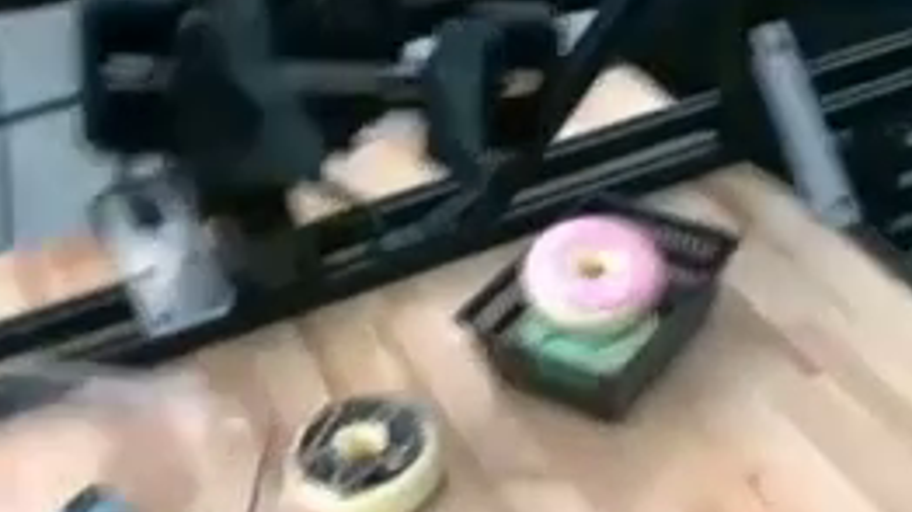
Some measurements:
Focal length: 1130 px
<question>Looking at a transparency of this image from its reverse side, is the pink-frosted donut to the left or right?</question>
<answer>left</answer>
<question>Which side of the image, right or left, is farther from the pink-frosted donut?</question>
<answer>left</answer>
